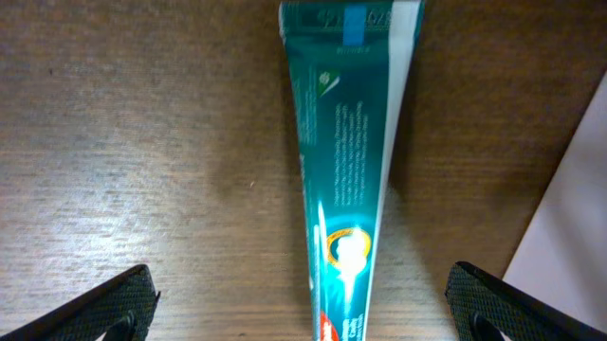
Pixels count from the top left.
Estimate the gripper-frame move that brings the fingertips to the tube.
1.2 cm right, 6.8 cm up and 1.3 cm forward in the gripper frame.
